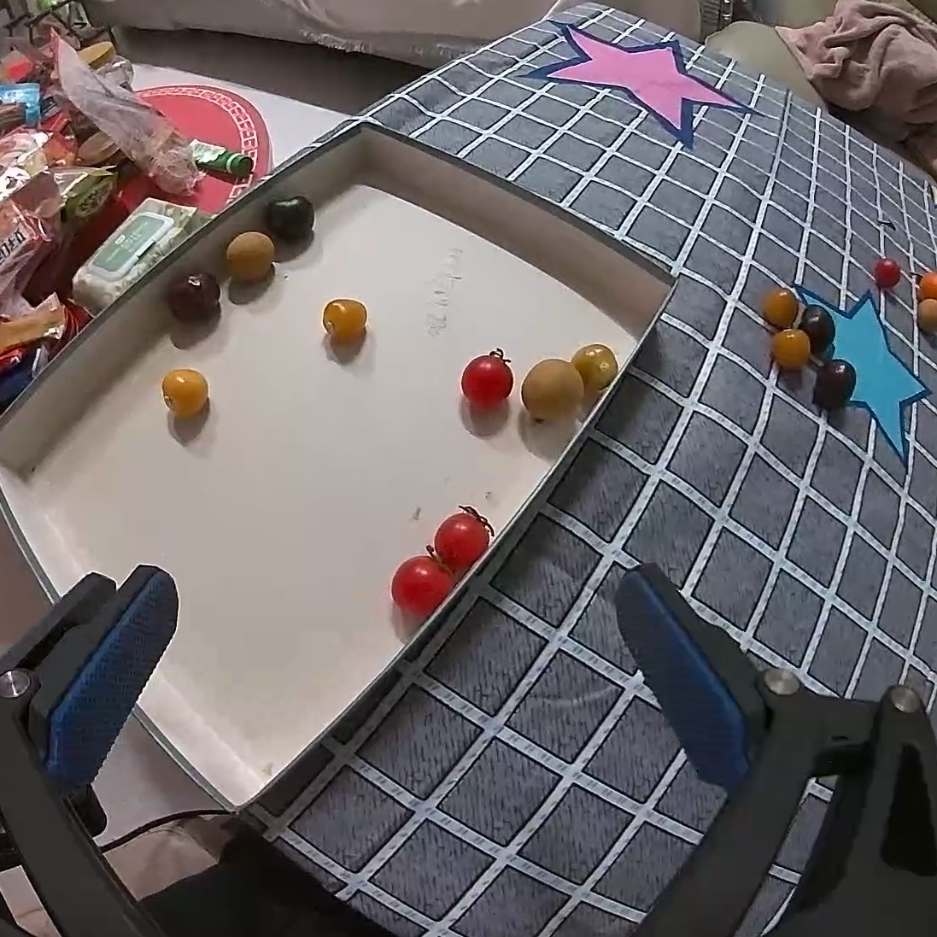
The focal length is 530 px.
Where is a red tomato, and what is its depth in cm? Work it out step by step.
Location: (486, 383)
Edges: (462, 391), (511, 371)
Apparent size = √((511 - 462)² + (391 - 371)²) = 53 px
Real size ≈ 2.3 cm
Distance from the camera = focal length · real size / apparent size = 530 · 2.3 / 53 = 23.0 cm
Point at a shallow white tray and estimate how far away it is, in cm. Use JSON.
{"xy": [320, 468], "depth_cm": 22.2}
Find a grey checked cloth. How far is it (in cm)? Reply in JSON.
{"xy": [510, 792], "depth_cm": 16.2}
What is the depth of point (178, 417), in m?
0.237
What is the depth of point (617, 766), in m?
0.161
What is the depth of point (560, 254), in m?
0.256
